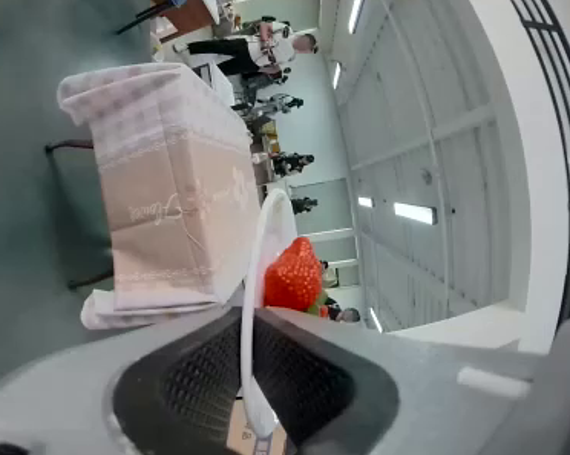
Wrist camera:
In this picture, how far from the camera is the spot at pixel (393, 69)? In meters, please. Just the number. 2.99
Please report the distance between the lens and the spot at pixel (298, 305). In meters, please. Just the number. 0.13
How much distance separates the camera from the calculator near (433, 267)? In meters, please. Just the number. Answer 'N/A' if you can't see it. N/A
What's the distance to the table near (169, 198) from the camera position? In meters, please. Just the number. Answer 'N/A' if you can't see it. 0.50
